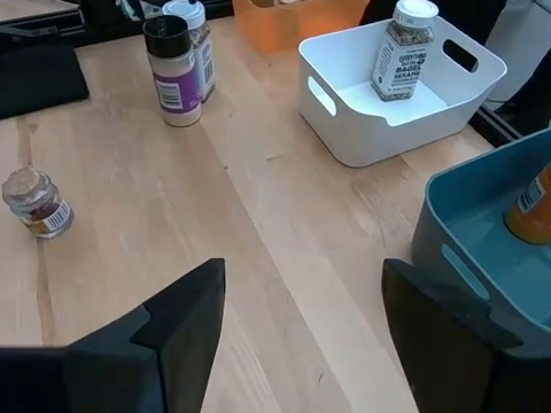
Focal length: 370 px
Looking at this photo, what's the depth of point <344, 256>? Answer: 34.3 cm
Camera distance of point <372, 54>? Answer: 46.1 cm
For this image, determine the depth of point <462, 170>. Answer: 31.0 cm
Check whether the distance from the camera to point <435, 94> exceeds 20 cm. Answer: yep
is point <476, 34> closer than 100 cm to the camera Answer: nope
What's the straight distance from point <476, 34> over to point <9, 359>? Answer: 212.2 cm
